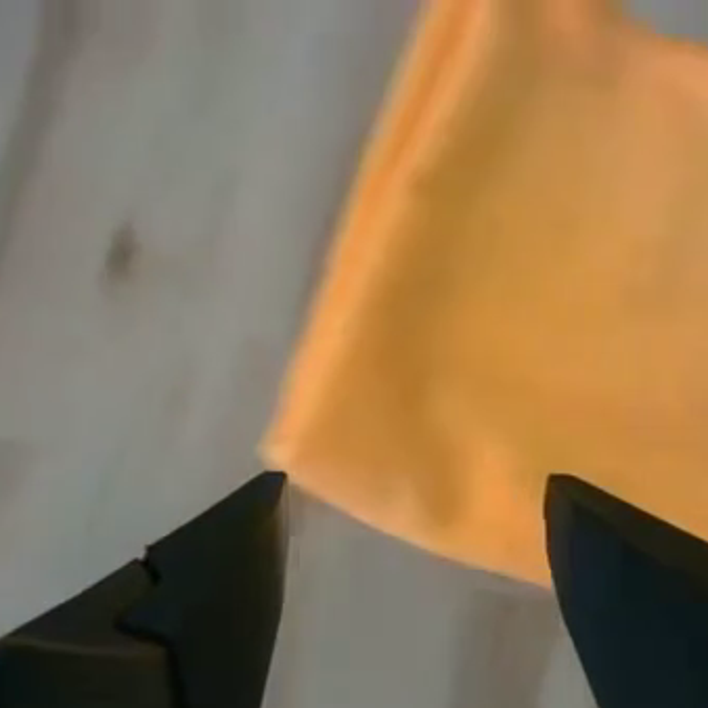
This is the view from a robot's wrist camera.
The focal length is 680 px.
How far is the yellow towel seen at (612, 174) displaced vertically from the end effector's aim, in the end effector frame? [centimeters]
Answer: up by 4.3
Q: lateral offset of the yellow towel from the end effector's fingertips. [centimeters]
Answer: right by 7.8
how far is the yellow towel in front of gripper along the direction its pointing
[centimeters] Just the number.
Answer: 14.8
